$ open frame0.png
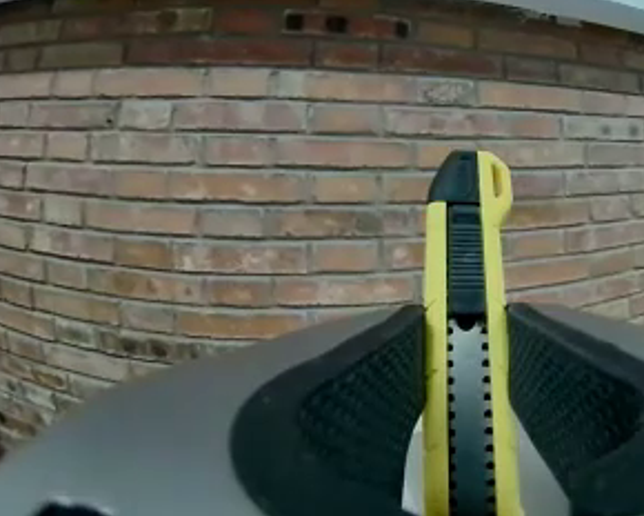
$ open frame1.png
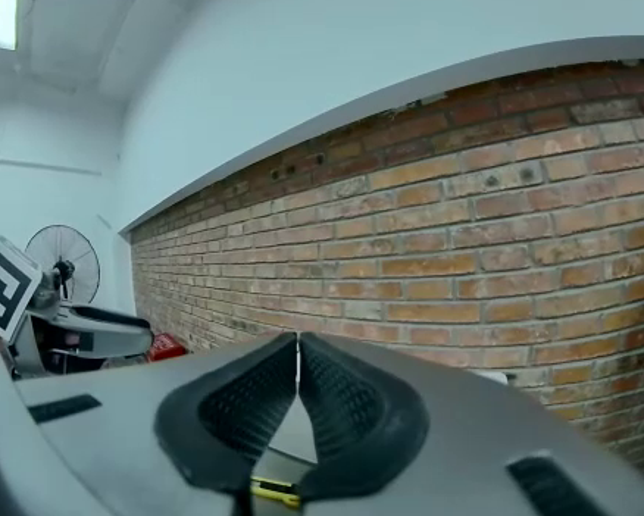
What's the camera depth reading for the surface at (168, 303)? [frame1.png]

Estimated at 133.1 cm.

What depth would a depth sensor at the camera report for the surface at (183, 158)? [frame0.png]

Maybe 56.4 cm.

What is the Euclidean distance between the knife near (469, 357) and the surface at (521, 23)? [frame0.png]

About 64.1 cm.

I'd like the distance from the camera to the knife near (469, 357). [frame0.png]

Depth: 10.7 cm.

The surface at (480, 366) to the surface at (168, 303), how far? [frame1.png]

Close to 164.8 cm.

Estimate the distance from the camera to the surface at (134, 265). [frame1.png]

The depth is 181.1 cm.

